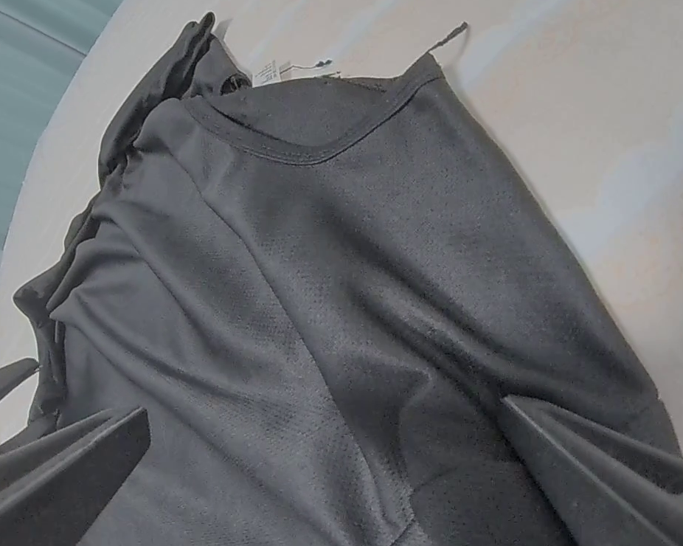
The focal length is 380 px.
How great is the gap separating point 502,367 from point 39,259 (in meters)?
0.70

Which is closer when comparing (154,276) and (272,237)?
(272,237)

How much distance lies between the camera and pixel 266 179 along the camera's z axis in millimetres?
170

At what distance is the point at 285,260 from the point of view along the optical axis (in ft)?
0.48

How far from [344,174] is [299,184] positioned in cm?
2.1

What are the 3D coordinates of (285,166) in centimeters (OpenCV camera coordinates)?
(-2.6, -4.9, 17.1)

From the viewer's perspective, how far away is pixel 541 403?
3.56 inches

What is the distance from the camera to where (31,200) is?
817mm

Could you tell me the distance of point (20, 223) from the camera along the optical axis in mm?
847

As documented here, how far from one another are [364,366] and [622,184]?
9.4cm

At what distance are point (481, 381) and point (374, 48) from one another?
0.15m

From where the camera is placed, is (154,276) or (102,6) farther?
(102,6)

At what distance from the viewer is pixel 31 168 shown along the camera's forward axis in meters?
1.10

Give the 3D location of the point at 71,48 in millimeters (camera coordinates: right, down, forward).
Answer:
(-1170, -947, 1241)

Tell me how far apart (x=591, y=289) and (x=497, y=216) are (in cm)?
3.5

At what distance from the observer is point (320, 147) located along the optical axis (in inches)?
6.51

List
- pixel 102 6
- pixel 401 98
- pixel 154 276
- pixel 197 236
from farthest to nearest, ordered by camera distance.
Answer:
pixel 102 6 > pixel 154 276 > pixel 197 236 > pixel 401 98

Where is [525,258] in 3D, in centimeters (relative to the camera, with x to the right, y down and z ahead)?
(5.3, -0.3, 10.5)

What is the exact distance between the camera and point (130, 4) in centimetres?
76.5

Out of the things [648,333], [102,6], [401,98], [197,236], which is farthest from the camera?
[102,6]

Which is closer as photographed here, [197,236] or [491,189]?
[491,189]

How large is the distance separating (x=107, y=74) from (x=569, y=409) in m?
0.82

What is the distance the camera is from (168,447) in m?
0.19
